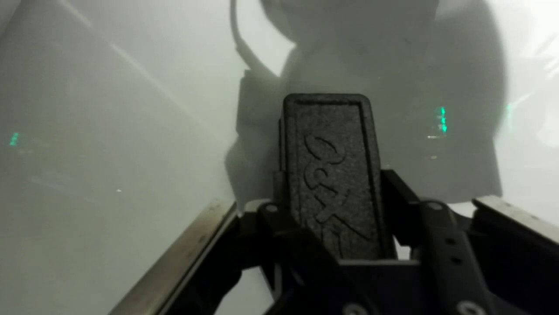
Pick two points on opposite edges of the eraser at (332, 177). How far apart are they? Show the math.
True span ≈ 4.7 cm
Endpoints: (285, 185), (380, 169)
Span in the image = √((380 − 285)² + (185 − 169)²) = 96 px
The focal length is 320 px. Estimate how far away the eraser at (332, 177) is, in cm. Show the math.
Distance = focal length × true span ÷ span in the image = 320 × 4.7 ÷ 96 = 15.7 cm
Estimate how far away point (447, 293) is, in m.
0.074
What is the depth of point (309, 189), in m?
0.149
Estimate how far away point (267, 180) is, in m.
0.204
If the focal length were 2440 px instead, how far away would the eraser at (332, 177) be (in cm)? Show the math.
Distance = focal length × true span ÷ span in the image = 2440 × 4.7 ÷ 96 = 119.5 cm
